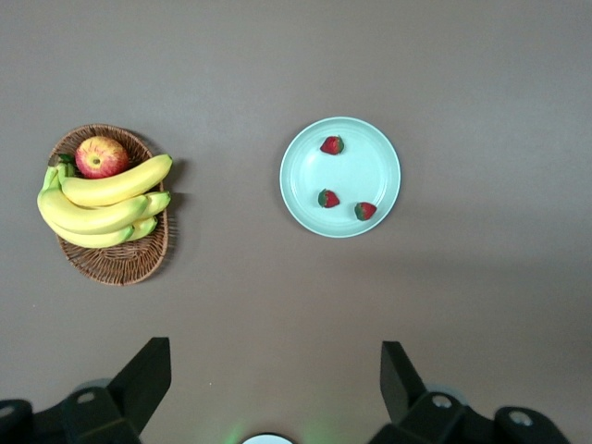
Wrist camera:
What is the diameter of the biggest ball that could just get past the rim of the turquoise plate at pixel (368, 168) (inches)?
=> about 7 in
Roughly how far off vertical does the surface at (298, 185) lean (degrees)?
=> about 70 deg
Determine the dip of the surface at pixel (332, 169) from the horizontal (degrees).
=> about 1 deg
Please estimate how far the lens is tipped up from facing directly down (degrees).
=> about 11 deg
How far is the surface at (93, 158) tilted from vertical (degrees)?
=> about 81 deg
